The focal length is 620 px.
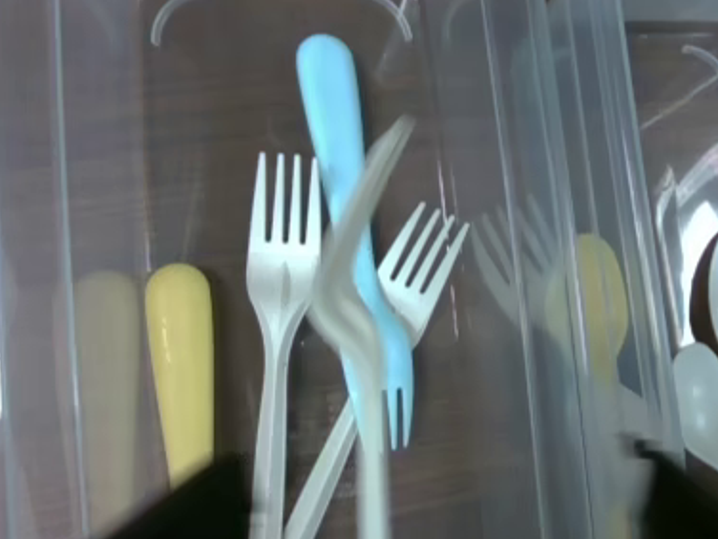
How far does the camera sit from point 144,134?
0.246 metres

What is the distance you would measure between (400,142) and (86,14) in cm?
12.7

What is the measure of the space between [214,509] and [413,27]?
0.218 m

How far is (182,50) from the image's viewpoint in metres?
0.249

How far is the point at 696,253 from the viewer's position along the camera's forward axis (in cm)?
25.2

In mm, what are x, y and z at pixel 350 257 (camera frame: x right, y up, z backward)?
(-2, 5, -245)

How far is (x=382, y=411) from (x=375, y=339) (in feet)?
0.092

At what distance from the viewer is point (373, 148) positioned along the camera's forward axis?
9.83 inches

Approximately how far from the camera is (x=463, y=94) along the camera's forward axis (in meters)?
0.254

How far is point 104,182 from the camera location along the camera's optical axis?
0.244 metres

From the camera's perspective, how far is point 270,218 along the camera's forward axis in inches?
9.64

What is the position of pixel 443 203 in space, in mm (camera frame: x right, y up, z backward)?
(35, 27, -250)

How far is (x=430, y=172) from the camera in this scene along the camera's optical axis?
25.0cm

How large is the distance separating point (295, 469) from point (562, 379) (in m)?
0.111

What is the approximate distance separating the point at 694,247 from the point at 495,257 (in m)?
0.090

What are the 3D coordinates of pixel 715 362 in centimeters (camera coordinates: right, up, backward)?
(15.0, -3.9, -24.3)

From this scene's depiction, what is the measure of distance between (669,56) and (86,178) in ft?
0.811

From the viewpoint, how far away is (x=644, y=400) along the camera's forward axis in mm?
241
